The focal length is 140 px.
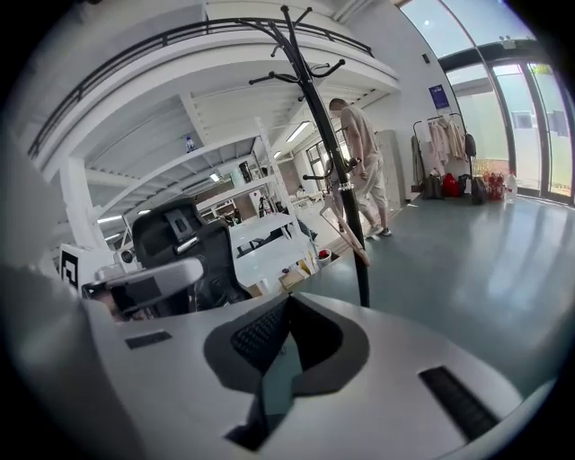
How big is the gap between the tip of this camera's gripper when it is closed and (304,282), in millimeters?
1489

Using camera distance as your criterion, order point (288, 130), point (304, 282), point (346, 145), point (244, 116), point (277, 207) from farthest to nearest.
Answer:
point (346, 145)
point (288, 130)
point (244, 116)
point (277, 207)
point (304, 282)

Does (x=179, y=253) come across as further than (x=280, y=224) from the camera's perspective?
No

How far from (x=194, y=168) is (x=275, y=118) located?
8.486ft

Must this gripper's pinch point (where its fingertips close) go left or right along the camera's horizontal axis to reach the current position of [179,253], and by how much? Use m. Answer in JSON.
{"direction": "left", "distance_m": 0.381}

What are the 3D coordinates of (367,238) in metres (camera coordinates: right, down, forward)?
(1.176, 0.164, 1.844)

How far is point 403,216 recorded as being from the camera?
6.397ft

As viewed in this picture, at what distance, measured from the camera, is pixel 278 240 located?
6.133 feet

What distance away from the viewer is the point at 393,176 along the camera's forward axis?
2589 millimetres

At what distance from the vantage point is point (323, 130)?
0.381m

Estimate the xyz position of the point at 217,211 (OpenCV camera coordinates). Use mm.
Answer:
(-3227, -728, 5769)

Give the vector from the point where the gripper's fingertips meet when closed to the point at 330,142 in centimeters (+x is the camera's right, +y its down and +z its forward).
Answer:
(14.2, -32.9, 28.1)

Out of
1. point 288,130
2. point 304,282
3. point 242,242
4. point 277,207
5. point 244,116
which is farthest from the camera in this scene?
point 288,130

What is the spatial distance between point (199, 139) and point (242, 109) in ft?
3.627

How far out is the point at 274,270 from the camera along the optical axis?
4.427ft

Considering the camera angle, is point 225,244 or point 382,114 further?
point 382,114

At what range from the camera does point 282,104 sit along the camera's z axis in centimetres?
226.3

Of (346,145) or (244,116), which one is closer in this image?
(244,116)

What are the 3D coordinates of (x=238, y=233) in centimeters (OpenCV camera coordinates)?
(-55.9, 6.3, 146.3)

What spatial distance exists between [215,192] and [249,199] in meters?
1.589

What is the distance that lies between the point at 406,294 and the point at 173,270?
1.389 meters

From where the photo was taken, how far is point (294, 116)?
8.547 ft

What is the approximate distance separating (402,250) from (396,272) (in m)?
0.402

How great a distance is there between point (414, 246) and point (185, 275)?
6.399ft

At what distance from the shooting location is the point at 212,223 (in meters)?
0.590

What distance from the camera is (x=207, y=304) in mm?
574

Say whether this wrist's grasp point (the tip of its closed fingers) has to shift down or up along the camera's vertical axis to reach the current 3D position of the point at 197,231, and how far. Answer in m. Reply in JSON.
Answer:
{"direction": "up", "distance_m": 0.038}
